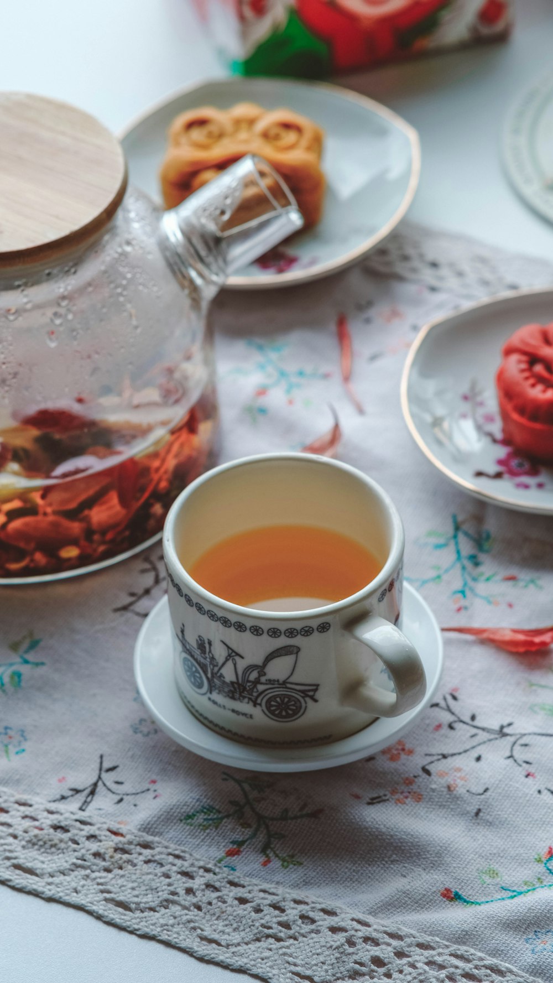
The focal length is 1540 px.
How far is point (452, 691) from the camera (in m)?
0.600
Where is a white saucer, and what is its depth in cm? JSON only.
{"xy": [273, 758], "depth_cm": 55.4}
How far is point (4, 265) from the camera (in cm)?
56.9
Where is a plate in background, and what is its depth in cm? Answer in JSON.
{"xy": [347, 166], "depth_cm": 81.7}
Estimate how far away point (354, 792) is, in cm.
56.8
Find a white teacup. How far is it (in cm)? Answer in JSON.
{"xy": [293, 645], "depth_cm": 52.6}
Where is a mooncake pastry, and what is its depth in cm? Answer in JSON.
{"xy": [236, 140], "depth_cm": 77.0}
